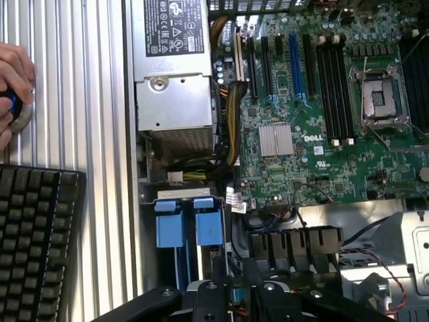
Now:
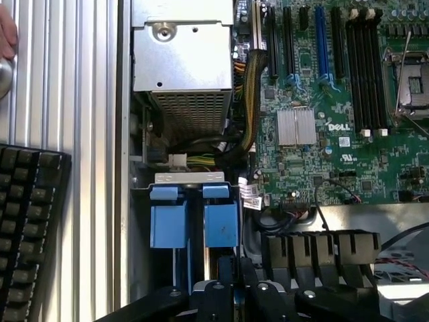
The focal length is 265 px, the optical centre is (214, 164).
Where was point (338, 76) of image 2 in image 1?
[310, 93]
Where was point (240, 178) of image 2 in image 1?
[227, 188]
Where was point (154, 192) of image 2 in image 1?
[157, 206]
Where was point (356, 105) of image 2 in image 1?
[327, 118]
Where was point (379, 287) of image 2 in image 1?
[342, 271]
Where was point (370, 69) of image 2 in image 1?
[338, 86]
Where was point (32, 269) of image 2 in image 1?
[59, 270]
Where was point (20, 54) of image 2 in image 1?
[37, 87]
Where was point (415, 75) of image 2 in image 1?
[377, 89]
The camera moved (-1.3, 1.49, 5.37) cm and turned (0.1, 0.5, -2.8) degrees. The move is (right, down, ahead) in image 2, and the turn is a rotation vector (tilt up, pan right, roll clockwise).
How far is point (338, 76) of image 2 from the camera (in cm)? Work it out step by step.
Same point in image 1: (310, 93)
Lens distortion: small
With the camera's turn undone = (310, 93) rotated by (-0.1, -0.5, 2.8) degrees = (311, 98)
Shift in x = 311 - 338 = -27 px
Pixels from centre = 311 - 214 = 97 px
Depth = (focal length * move right - pixels from centre * move ahead) / shift = (265 * (-1.3) - 97 * 5.37) / (-27) = (-344.5 - 520.89) / (-27) = -865.39 / (-27) = 32.1 cm
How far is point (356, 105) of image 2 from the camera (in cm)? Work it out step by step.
Same point in image 1: (327, 118)
Lens distortion: small
With the camera's turn undone = (327, 118) rotated by (-0.1, -0.5, 2.8) degrees = (326, 124)
Shift in x = 326 - 356 = -30 px
Pixels from centre = 326 - 214 = 112 px
Depth = (focal length * move right - pixels from centre * move ahead) / shift = (265 * (-1.3) - 112 * 5.37) / (-30) = (-344.5 - 601.44) / (-30) = -945.94 / (-30) = 31.5 cm
